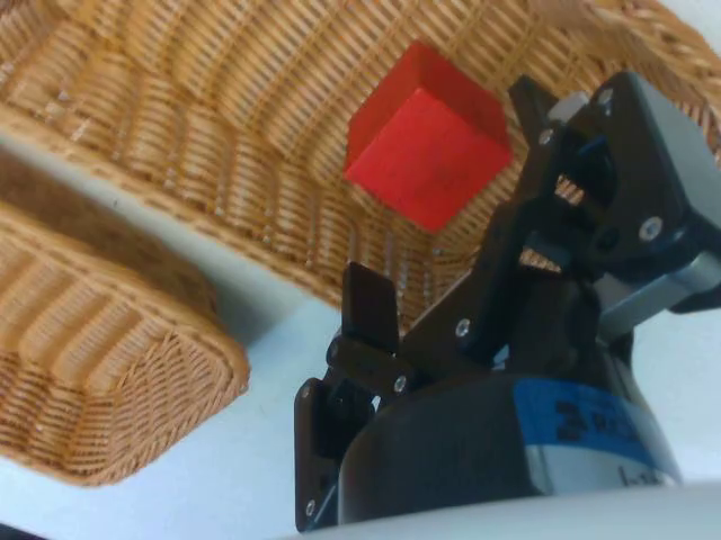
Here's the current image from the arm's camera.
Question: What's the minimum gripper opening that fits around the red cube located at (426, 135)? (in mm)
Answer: around 62 millimeters

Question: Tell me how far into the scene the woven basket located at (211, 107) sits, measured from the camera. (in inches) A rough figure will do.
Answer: around 13 inches

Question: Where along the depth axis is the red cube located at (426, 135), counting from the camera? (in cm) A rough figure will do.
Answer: around 27 centimeters

